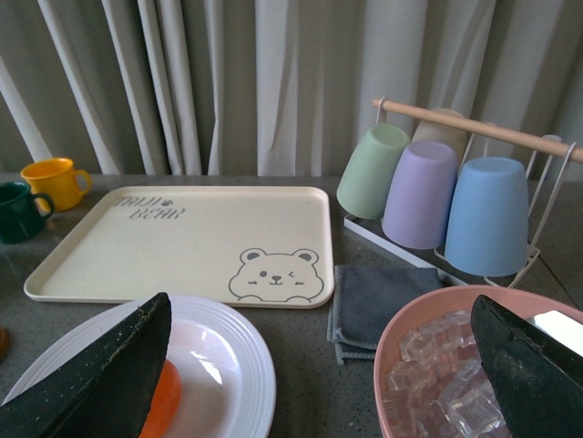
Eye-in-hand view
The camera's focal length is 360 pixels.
Question: In which lateral direction, left or right, does the rack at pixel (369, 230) sit relative to the gripper?
Answer: Relative to the gripper, the rack is on the right.

Question: How much approach distance remains between the fingertips and the plate at pixel (219, 353)? (in cm)
Answer: The approach depth from the fingertips to the plate at pixel (219, 353) is about 15.8 centimeters.

Question: From the tips of the fingers, how far is it to the orange? (in cm)
Answer: Distance from the fingertips to the orange: 24.1 centimeters.

